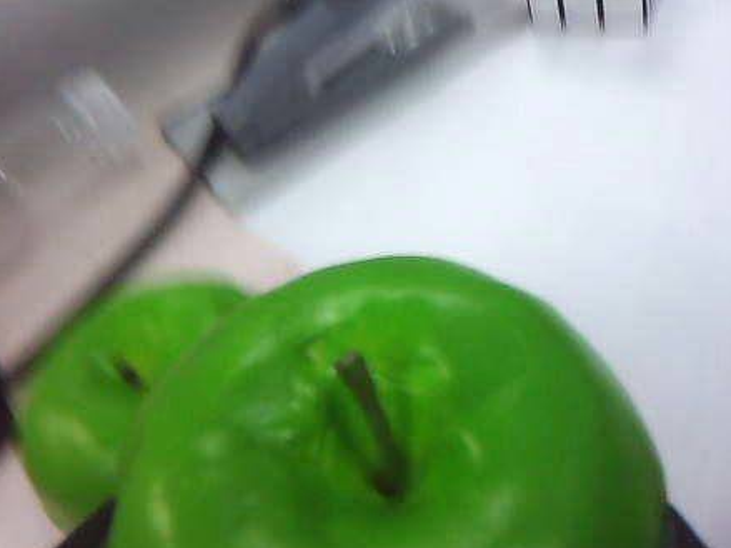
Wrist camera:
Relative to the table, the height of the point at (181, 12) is 4.1 cm.
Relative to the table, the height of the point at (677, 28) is 0.0 cm.
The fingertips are 13.0 cm off the table.
